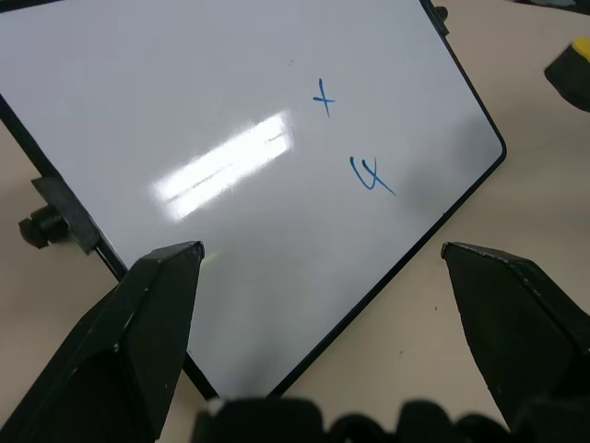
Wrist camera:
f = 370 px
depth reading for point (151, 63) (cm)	16.7
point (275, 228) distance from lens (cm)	17.9
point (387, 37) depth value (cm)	24.7
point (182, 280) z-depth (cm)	8.7
